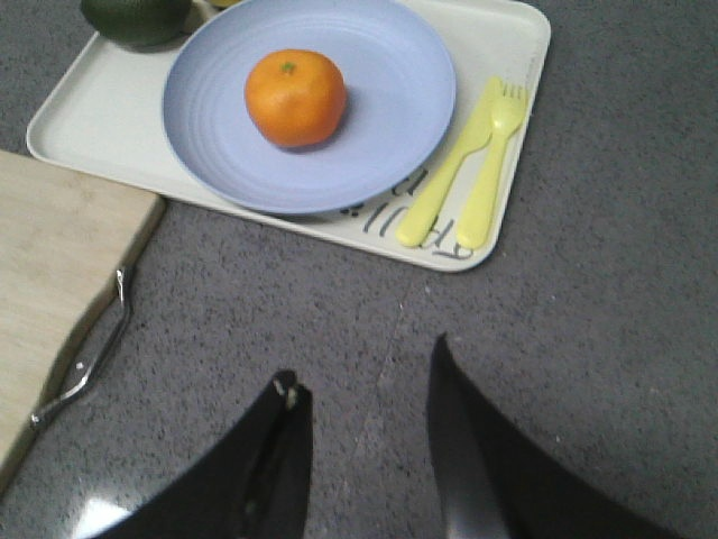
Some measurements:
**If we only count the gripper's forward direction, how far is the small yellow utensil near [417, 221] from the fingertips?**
279 mm more.

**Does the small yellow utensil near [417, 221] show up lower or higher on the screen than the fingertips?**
The small yellow utensil near [417, 221] is higher in the image.

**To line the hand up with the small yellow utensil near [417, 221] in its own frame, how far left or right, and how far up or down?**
Aligning the claw with the small yellow utensil near [417, 221] in the gripper's own frame takes 39 mm to the right and 44 mm down.

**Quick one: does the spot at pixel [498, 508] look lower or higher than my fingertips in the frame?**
In the frame, the spot at pixel [498, 508] appears lower than the fingertips.

